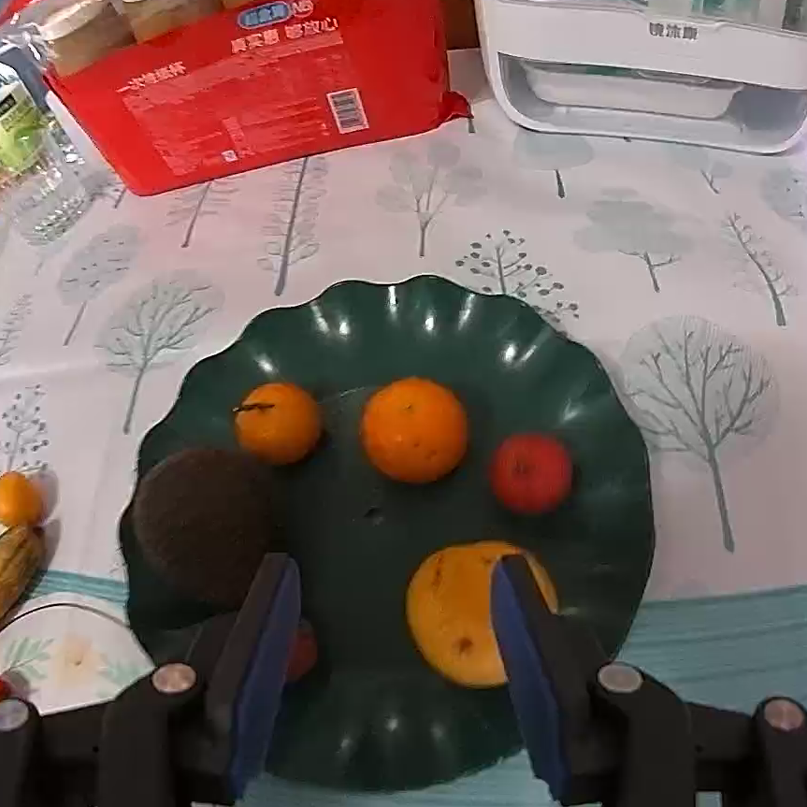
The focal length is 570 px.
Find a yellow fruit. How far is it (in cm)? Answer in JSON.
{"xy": [275, 415], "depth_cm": 25.5}
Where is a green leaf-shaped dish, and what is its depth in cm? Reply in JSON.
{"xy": [373, 719], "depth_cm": 20.6}
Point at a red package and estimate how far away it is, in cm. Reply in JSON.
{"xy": [275, 23], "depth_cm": 29.9}
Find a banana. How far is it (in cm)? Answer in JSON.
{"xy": [5, 568], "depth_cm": 25.5}
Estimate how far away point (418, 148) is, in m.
0.393
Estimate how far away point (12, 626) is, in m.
0.264
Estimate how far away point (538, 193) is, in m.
0.346
